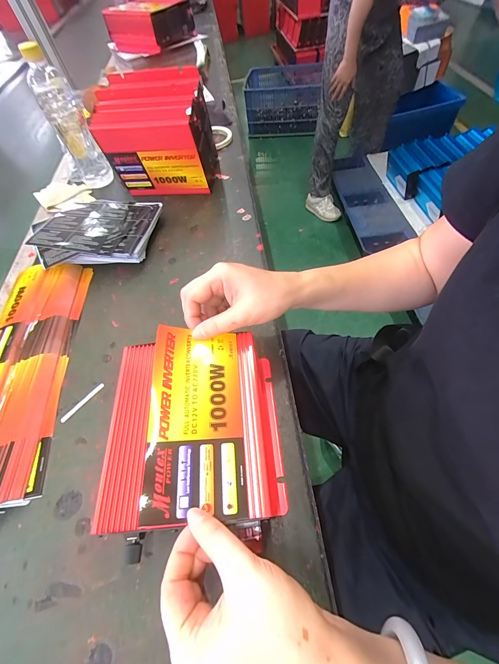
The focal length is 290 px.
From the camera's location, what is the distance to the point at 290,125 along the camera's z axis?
1.942 meters

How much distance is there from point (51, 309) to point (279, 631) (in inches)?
16.74

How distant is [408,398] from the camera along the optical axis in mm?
280

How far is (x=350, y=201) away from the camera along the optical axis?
1407 millimetres

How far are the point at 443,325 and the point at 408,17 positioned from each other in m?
1.960

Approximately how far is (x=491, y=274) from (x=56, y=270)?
0.519 meters

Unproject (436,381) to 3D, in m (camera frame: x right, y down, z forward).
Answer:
(0.149, 0.040, 0.229)

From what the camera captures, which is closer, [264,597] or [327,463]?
[264,597]

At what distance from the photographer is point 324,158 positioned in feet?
4.539

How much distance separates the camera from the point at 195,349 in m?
0.286

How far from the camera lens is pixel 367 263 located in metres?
0.353

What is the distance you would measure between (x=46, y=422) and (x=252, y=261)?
13.65 inches

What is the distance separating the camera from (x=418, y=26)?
1421 mm

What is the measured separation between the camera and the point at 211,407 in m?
0.260

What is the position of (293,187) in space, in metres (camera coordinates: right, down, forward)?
(0.267, -0.878, 1.739)

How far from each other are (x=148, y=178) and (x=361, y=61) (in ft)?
3.932

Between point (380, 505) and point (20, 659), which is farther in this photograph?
point (380, 505)

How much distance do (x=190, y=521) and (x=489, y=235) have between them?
0.968ft

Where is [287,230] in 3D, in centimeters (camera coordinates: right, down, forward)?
(20.2, -53.7, 151.8)

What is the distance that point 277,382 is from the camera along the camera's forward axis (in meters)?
0.343

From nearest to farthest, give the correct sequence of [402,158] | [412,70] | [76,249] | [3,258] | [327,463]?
1. [76,249]
2. [3,258]
3. [327,463]
4. [402,158]
5. [412,70]

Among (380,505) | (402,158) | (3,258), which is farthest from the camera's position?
(402,158)

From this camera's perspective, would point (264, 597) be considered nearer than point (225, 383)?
Yes
